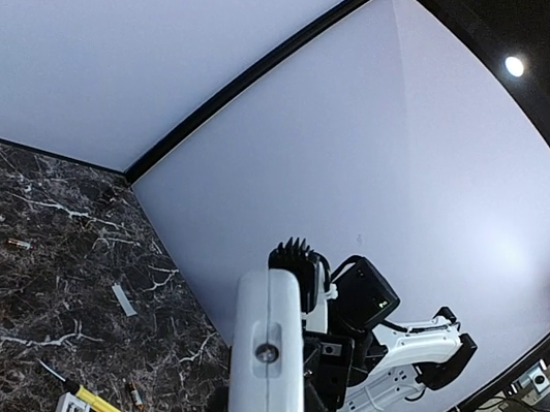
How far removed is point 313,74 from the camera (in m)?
0.88

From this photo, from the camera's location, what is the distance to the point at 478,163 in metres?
0.76

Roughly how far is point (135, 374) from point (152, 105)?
1.938 ft

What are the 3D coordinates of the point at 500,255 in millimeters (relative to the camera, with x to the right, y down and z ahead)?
(539, 115, 723)

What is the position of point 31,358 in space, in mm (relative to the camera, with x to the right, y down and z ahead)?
(-290, 184, 327)

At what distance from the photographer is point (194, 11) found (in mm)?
609

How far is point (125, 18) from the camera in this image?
0.52 metres

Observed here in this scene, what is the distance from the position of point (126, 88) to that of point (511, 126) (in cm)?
90.7

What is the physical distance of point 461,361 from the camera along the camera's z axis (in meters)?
0.46

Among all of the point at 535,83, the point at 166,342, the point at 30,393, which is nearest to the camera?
the point at 30,393

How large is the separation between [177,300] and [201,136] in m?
0.45

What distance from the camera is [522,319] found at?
2.264 feet

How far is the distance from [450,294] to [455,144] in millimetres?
357

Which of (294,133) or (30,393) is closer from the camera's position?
(30,393)

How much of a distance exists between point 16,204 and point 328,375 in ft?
1.68

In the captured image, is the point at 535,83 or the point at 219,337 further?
the point at 535,83

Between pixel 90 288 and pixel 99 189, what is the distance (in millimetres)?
296

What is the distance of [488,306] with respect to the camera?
0.72 m

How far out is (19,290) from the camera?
1.225 ft

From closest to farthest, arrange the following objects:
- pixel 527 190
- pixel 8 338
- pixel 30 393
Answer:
pixel 30 393 → pixel 8 338 → pixel 527 190

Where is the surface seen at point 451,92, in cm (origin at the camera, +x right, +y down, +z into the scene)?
(44.5, -28.5, 78.8)

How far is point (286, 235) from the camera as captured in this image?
854 mm
